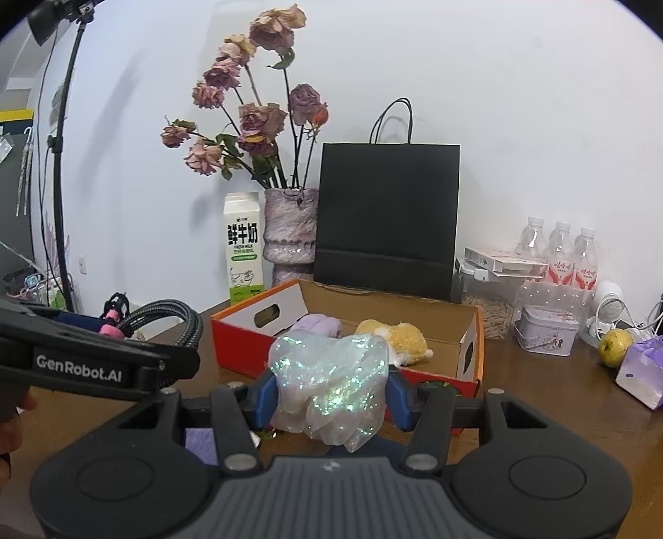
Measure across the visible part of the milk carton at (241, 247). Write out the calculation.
Physical size ≈ 7.0 cm
Edges: (226, 249), (262, 246)
Size in pixels = √((262 - 226)² + (249 - 246)²) = 36 px
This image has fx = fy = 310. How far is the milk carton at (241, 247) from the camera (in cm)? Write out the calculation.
Distance from the camera = focal length · physical size / size in pixels = 310 · 7.0 / 36 = 60.3 cm
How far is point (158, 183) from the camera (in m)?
0.81
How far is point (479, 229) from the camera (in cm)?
54.3
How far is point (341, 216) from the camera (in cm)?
52.9
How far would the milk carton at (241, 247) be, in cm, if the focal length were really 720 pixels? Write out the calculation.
Distance from the camera = focal length · physical size / size in pixels = 720 · 7.0 / 36 = 140.0 cm
